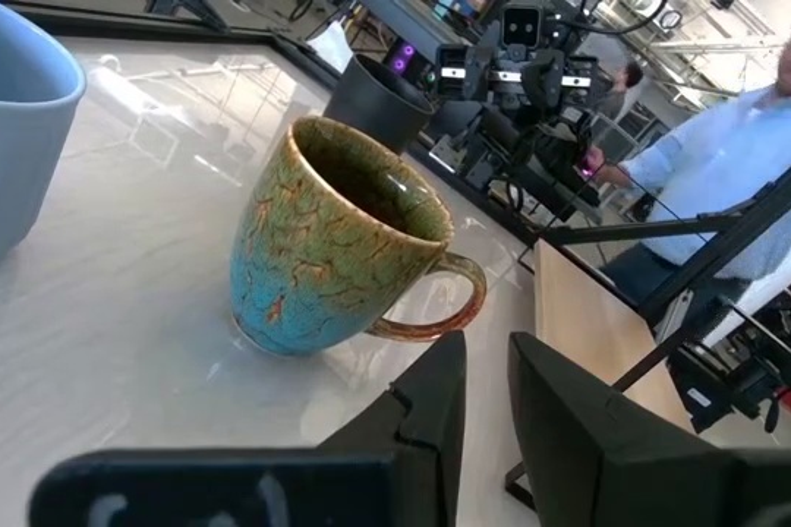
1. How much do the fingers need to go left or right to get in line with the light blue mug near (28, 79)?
My estimate is 0.197 meters to the left.
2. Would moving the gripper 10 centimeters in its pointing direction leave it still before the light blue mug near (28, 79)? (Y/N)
Y
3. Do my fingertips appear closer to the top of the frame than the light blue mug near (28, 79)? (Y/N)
N.
